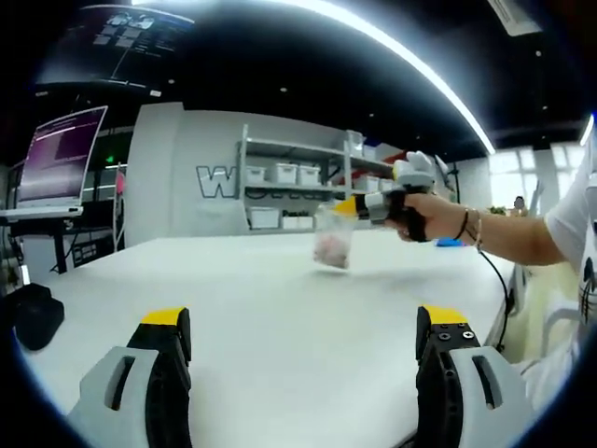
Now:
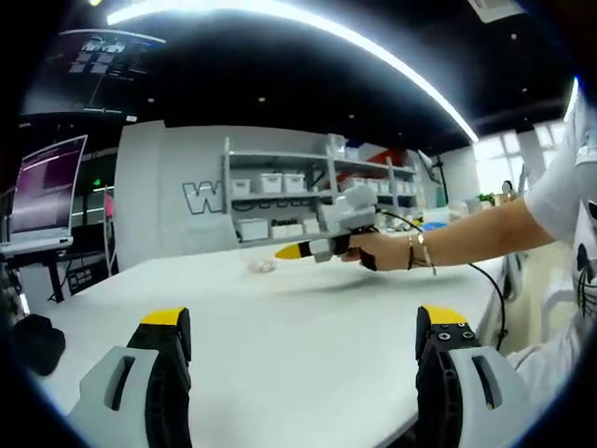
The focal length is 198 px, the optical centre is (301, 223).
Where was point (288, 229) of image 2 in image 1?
[299, 220]
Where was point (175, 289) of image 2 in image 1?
[185, 268]
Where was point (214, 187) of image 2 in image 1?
[228, 172]
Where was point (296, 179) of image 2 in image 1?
[311, 172]
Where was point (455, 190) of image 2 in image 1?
[468, 200]
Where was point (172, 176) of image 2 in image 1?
[186, 158]
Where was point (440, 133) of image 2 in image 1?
[458, 140]
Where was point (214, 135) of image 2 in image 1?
[232, 122]
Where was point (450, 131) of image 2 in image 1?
[467, 140]
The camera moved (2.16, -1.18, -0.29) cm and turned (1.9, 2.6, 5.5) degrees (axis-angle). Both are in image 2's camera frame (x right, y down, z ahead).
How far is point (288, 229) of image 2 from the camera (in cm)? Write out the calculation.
Same point in image 1: (299, 220)
Lens distortion: small
With the camera's turn undone = (299, 220) rotated by (-1.9, -2.6, -5.5) degrees = (290, 227)
Parallax in x = 290 - 288 = 2 px, too small to triangulate
Depth by eye ≈ 292.2 cm
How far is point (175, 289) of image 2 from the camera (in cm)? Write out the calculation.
Same point in image 1: (185, 268)
Lens distortion: too large to triangulate
Depth by eye ≈ 35.1 cm
